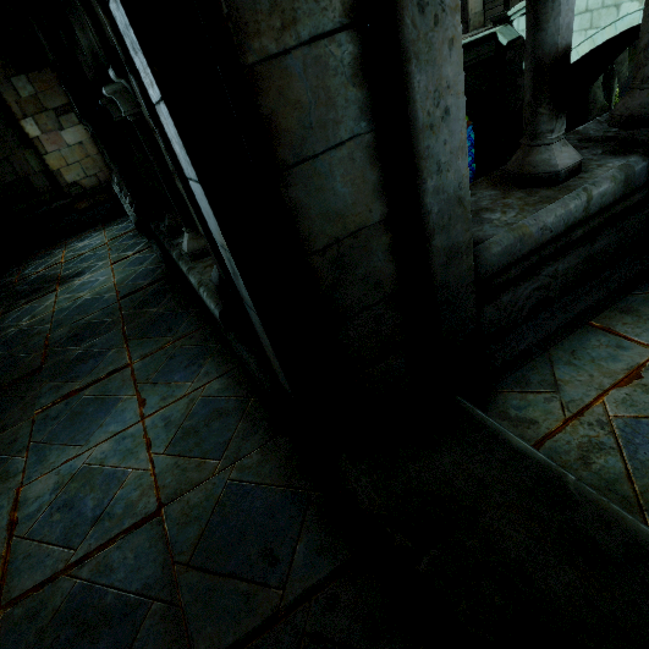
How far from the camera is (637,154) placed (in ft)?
7.94

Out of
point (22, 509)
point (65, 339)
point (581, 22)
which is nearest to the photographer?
point (22, 509)

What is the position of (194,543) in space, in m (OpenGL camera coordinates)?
(-0.71, -1.19, -2.04)

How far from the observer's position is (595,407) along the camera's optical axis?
2233 millimetres

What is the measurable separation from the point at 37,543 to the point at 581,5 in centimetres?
1747

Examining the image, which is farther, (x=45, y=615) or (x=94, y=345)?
(x=94, y=345)

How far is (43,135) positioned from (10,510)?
9.70 metres

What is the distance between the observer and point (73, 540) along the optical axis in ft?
7.44

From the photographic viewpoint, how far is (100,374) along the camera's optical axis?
3.75m

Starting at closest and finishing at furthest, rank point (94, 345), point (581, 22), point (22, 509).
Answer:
point (22, 509), point (94, 345), point (581, 22)

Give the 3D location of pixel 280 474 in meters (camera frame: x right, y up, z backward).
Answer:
(-0.27, -0.89, -2.26)

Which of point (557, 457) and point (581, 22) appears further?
point (581, 22)

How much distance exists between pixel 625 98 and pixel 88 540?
14.6 ft

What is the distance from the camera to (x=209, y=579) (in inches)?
73.1

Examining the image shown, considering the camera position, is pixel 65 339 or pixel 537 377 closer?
pixel 537 377

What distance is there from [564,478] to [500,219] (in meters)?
1.34

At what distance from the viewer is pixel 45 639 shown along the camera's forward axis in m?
1.85

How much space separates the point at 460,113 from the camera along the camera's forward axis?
5.16 feet

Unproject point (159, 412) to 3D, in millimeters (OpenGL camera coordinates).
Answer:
(-1349, -719, -3076)

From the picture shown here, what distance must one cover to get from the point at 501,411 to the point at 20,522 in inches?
128

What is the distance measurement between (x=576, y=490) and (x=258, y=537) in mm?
1501

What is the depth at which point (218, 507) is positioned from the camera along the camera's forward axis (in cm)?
218

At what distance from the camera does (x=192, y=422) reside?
9.44 ft
